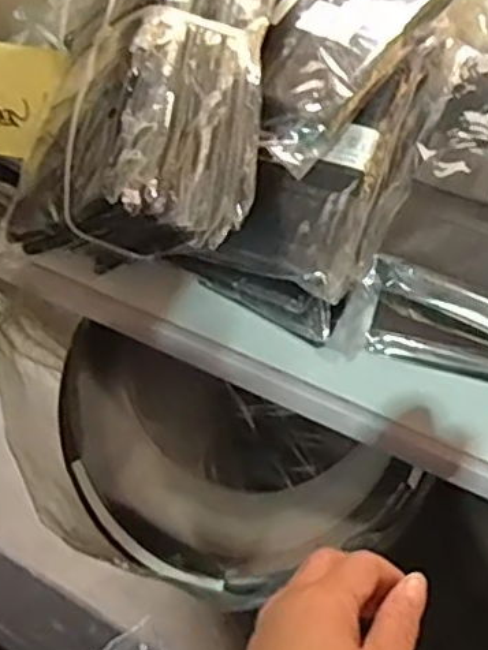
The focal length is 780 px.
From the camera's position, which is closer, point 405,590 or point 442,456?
point 405,590

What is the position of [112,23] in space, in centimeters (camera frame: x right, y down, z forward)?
(-8.4, -19.2, 49.0)

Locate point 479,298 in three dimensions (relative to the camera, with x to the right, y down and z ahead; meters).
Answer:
(0.142, -0.016, 0.462)

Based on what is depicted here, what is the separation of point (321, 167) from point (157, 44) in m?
0.126

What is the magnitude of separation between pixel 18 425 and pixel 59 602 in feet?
1.996

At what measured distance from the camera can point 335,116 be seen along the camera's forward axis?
1.567 feet

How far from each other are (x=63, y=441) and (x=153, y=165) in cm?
42.5

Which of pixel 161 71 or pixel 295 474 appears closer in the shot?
pixel 161 71

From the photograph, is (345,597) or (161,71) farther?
(161,71)

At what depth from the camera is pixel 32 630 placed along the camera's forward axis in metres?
1.188

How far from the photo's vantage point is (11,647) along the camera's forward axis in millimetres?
1171

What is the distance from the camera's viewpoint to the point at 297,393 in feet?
1.865

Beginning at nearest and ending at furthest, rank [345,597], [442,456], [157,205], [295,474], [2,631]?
[345,597] → [157,205] → [442,456] → [295,474] → [2,631]

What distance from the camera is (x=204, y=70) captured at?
0.467m

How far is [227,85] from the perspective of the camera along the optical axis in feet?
1.538

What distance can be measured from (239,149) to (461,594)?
88.5 centimetres

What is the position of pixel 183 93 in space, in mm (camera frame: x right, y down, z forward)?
(-36, -138, 457)

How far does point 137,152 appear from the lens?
16.80 inches

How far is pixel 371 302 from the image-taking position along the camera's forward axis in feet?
1.623

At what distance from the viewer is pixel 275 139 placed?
47.4 cm

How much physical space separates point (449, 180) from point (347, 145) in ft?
0.227

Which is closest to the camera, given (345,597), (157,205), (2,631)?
(345,597)

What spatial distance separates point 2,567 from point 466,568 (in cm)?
67.8
